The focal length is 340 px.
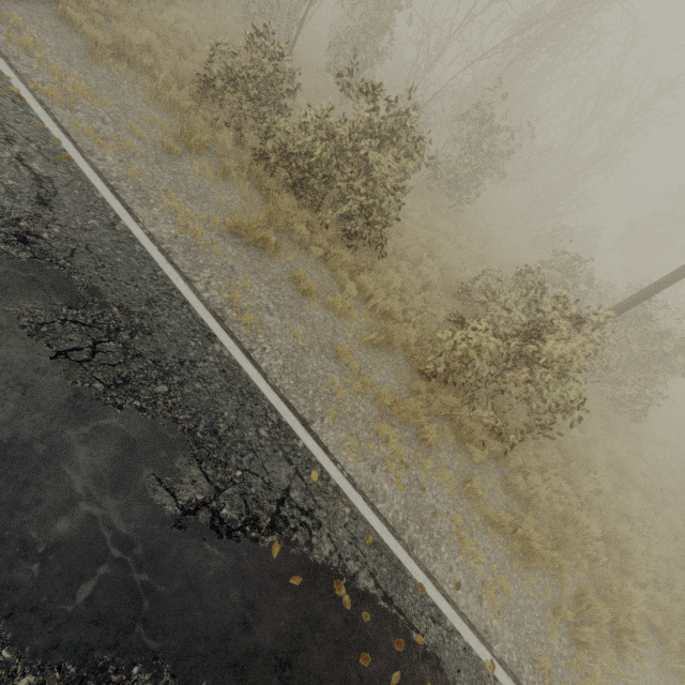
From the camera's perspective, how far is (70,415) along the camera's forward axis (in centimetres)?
350

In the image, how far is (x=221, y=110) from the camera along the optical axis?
9.18 m

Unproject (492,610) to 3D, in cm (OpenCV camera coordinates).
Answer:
(225, 401, 512)

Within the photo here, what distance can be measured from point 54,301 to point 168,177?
3.88 m

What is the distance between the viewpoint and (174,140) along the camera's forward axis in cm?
748

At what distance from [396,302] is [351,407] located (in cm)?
328

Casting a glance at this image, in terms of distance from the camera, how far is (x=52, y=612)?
8.88ft

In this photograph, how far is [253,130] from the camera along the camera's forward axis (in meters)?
9.78

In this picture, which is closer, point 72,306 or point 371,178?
point 72,306

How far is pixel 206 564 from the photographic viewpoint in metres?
3.42

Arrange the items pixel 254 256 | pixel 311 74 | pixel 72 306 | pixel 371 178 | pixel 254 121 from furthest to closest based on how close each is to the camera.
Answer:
pixel 311 74
pixel 254 121
pixel 371 178
pixel 254 256
pixel 72 306

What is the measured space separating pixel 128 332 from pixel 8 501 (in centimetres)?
207

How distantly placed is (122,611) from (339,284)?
6442 mm

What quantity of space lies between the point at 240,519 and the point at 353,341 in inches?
157

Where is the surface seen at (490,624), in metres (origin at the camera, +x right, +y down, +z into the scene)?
(2.18, 4.15, 5.04)

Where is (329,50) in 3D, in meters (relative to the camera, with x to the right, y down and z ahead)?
(-0.56, -12.30, 14.45)

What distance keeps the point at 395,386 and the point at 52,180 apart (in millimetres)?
6542

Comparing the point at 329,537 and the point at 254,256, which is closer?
the point at 329,537

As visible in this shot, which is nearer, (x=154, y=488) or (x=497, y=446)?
(x=154, y=488)

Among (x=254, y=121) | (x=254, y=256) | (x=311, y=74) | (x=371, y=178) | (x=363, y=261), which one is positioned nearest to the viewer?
(x=254, y=256)

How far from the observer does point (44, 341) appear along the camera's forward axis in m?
3.75

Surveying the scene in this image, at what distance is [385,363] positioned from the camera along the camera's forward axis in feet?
23.6

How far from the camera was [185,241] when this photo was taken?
19.9 feet
